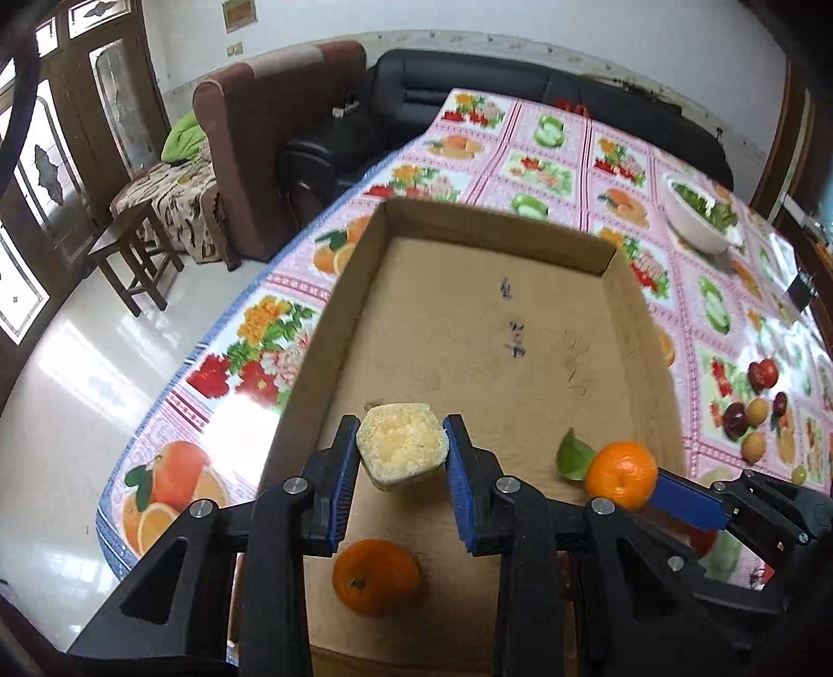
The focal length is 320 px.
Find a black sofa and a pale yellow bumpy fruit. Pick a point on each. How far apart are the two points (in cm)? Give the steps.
Black sofa: pixel (468, 73), depth ~ 102.8 cm
Pale yellow bumpy fruit: pixel (402, 452), depth ~ 9.9 cm
Gap across the image ~ 125.4 cm
Depth gap = 102.8 - 9.9 = 92.9 cm
Distance = sqrt(gap across the image**2 + depth gap**2) = sqrt(125.4**2 + 92.9**2) = 156.1 cm
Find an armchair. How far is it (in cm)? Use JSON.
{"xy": [270, 135], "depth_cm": 100.4}
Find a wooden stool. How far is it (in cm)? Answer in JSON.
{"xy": [135, 260], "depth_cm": 106.5}
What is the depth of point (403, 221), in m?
0.248
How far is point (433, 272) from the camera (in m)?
0.236
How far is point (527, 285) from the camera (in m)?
0.229
